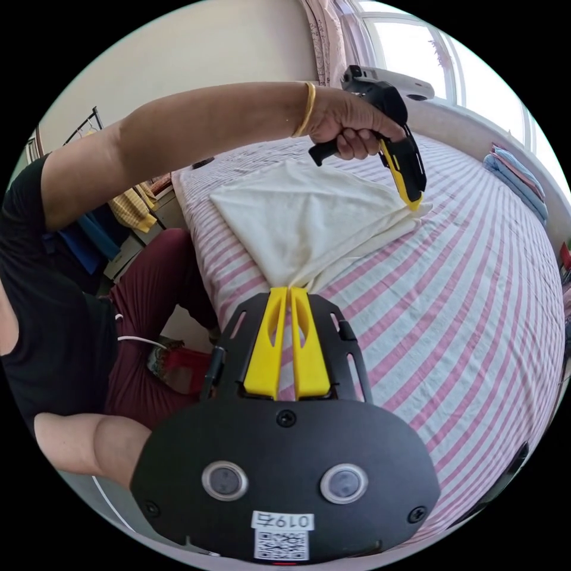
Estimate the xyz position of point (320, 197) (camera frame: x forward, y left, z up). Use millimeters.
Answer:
(362, -80, 220)

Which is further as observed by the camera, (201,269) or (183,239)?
(183,239)

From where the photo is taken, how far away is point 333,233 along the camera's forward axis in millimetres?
293

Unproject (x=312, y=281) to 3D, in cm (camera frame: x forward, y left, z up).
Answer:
(24.5, -3.8, 1.1)

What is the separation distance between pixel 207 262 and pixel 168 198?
140.9 cm

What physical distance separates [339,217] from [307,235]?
3.40 inches

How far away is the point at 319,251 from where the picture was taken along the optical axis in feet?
0.892

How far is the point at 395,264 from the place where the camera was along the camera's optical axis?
0.796 ft

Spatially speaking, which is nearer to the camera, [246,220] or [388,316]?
[388,316]

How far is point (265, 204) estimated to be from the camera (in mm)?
389

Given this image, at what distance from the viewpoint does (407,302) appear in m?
0.207

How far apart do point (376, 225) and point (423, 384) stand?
0.277 meters

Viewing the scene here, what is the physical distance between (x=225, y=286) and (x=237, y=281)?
0.91 inches

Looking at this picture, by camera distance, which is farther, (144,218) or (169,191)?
(169,191)

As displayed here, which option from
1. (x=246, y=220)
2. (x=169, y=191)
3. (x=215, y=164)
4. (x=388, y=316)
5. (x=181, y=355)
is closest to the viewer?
(x=388, y=316)

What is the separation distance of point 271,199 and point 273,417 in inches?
17.73

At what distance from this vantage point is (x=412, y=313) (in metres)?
0.197

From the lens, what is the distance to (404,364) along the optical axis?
16.3 cm

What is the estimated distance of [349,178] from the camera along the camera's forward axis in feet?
1.257

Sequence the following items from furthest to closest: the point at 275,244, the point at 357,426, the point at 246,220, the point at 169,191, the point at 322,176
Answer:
1. the point at 169,191
2. the point at 322,176
3. the point at 246,220
4. the point at 275,244
5. the point at 357,426

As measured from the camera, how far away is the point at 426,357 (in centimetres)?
15.8

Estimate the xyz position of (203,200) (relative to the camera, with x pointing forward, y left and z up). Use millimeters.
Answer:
(551, 325, 344)

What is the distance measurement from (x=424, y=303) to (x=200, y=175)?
1.188 m
